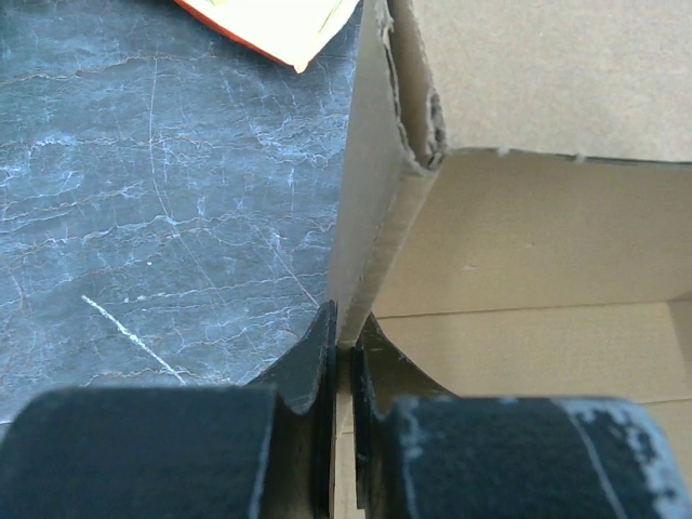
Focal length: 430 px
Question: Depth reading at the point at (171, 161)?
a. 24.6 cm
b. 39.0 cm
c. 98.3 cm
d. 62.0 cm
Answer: a. 24.6 cm

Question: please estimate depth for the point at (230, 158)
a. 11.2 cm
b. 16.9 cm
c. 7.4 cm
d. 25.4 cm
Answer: d. 25.4 cm

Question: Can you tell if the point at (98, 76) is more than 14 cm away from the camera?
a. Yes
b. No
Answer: a. Yes

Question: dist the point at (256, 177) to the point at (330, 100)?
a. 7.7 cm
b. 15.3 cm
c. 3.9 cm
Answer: a. 7.7 cm

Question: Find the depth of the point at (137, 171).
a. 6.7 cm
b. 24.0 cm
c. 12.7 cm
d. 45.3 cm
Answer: b. 24.0 cm

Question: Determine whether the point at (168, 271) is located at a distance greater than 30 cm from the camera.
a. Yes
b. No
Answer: b. No

